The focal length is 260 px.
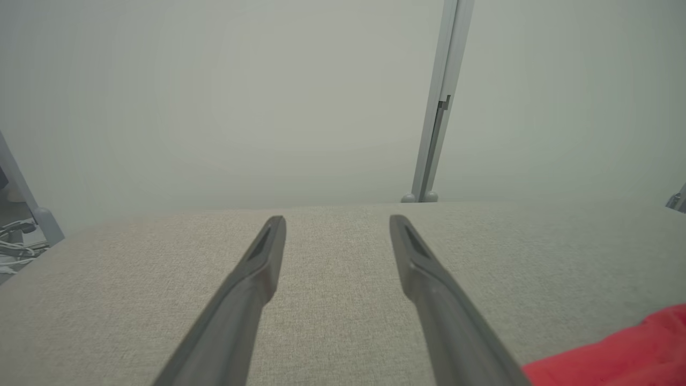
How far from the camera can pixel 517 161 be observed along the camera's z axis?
0.746 m

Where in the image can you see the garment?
(616,354)

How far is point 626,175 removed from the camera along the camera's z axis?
0.826 m

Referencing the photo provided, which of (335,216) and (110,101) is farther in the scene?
(110,101)

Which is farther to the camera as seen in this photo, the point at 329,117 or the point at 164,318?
the point at 329,117

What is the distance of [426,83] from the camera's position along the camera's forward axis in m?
0.611

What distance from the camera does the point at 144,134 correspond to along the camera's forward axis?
56.4 cm

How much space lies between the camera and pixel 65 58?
475 millimetres

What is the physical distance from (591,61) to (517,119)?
0.230 metres

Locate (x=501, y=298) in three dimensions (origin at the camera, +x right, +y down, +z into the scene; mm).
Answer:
(146, 86, 239)

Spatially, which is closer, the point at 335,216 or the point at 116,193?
the point at 335,216

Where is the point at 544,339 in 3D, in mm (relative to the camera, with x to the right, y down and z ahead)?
(160, 108, 203)

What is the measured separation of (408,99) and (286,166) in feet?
1.100

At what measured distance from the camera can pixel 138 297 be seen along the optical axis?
0.235m

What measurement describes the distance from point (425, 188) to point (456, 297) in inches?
28.17

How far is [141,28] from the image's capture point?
479 millimetres

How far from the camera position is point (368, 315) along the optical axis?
8.68 inches

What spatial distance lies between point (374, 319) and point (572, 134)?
86.4cm
